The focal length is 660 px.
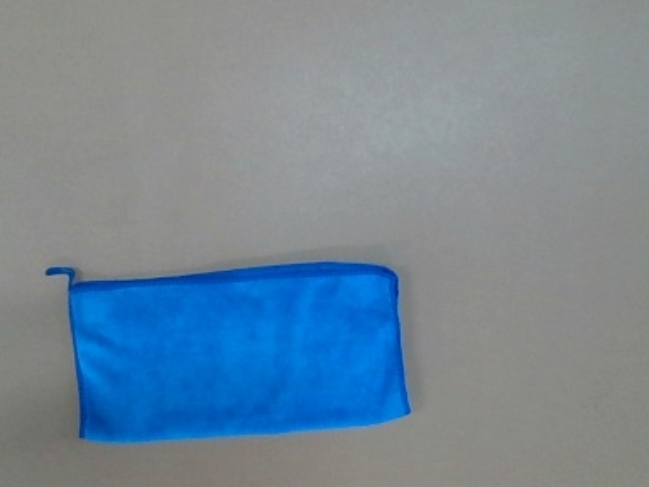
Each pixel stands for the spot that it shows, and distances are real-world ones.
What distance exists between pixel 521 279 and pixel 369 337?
14.4 centimetres

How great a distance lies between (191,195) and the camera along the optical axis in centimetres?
57.2

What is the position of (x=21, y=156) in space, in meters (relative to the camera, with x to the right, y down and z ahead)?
(-0.267, -0.077, 0.562)

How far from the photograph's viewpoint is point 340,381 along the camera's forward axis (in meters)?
0.58

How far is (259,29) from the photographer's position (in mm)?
563

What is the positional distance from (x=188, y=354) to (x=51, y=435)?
5.92 inches

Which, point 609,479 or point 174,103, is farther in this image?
point 609,479

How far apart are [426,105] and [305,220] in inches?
5.65

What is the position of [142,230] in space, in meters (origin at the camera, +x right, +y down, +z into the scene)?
(-0.161, -0.011, 0.572)

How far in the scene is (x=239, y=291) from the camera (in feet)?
1.89

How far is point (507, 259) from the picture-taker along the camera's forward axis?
587mm

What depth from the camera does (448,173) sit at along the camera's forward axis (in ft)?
1.90

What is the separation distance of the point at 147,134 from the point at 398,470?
37.7 centimetres

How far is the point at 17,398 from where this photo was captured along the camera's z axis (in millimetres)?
576

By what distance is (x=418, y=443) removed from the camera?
59.6 centimetres

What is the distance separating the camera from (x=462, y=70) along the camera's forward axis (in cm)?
57.3

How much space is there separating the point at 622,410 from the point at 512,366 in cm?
10.9

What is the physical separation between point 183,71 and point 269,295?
207 millimetres

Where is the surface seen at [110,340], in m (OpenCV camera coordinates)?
(-0.193, 0.088, 0.576)
